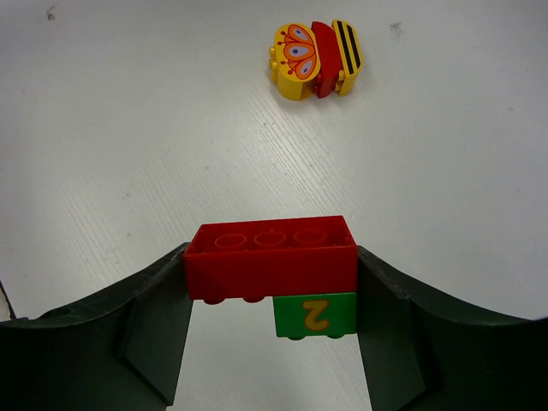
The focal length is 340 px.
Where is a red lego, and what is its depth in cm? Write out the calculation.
Position in the image: (252, 261)
Edges: (184, 266), (357, 254)
Size in the image = sqrt((357 - 184)^2 + (266 - 254)^2) = 173 px
Actual size ≈ 6.4 cm
Distance from the camera = focal length * actual size / size in the image = 340 * 6.4 / 173 = 12.6 cm
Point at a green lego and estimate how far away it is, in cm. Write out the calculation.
Position in the image: (320, 314)
Edges: (275, 318), (355, 314)
Size in the image = sqrt((355 - 275)^2 + (318 - 314)^2) = 80 px
Actual size ≈ 3.0 cm
Distance from the camera = focal length * actual size / size in the image = 340 * 3.0 / 80 = 12.8 cm
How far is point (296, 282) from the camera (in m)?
0.12
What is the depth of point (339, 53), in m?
0.30
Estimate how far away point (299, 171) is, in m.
0.30
